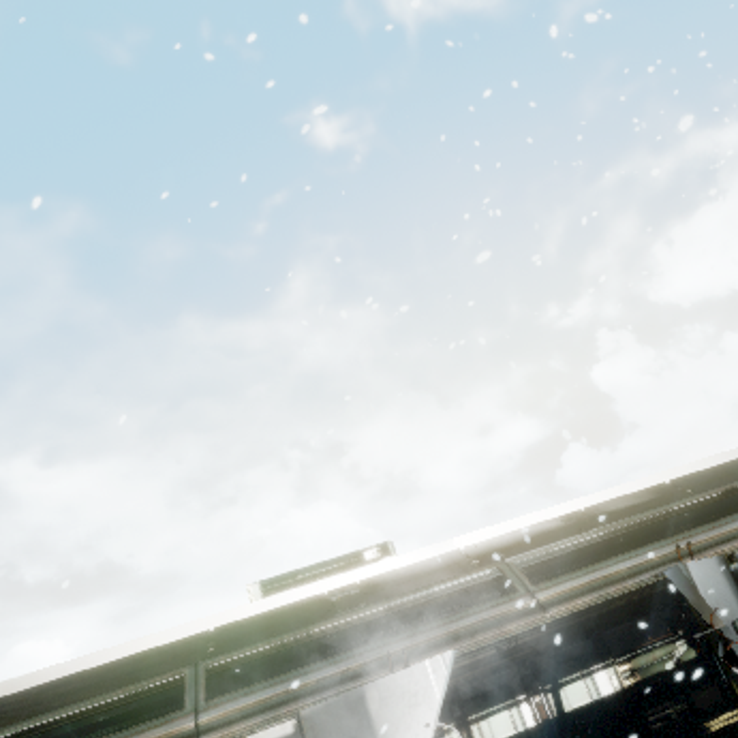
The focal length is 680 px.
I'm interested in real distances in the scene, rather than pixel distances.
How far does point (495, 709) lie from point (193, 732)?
922cm

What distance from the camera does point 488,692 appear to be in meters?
13.8

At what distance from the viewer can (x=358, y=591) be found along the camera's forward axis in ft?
30.5

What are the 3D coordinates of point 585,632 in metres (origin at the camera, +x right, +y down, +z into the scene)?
(4.58, 5.60, 13.52)

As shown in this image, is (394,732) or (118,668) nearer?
(394,732)

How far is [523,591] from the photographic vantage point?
7.33 meters

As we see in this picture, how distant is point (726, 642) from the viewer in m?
5.89

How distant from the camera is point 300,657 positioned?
440 inches

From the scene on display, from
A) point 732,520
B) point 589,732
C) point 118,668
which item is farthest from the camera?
point 589,732

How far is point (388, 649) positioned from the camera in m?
6.89

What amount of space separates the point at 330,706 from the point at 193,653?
335cm

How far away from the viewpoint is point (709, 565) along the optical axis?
21.3 ft

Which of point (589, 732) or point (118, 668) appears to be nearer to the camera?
point (118, 668)

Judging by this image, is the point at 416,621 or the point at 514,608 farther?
the point at 416,621

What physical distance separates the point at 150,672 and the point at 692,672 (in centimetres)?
1178

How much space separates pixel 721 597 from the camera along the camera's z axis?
6.25m

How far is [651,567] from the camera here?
7240mm

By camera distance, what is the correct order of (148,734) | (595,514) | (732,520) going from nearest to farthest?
1. (148,734)
2. (732,520)
3. (595,514)

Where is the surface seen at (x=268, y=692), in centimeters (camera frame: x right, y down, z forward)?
(-95, 321, 667)

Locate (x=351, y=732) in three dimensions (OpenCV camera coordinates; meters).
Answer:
(-0.13, 3.16, 5.72)

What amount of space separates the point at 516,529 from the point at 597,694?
6.40m

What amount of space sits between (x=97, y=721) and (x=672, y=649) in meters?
11.6

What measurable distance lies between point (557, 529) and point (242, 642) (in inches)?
181
